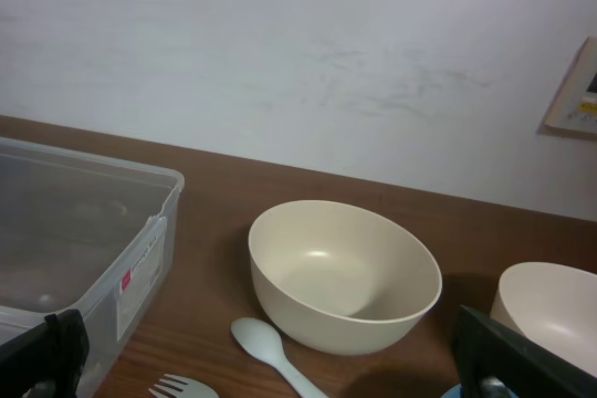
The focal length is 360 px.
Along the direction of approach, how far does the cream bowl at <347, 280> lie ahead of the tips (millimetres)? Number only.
235
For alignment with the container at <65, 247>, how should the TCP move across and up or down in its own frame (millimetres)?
202 left and 128 down
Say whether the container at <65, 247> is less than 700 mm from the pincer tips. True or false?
True.
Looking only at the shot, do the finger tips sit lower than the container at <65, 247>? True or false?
True.
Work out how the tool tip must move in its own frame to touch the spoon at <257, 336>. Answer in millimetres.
3 left, 154 down and 147 forward
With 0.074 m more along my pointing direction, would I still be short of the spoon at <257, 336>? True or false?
True.
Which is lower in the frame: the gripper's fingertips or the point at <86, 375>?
The point at <86, 375>.
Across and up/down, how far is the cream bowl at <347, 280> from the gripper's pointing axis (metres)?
0.090 right and 0.163 down
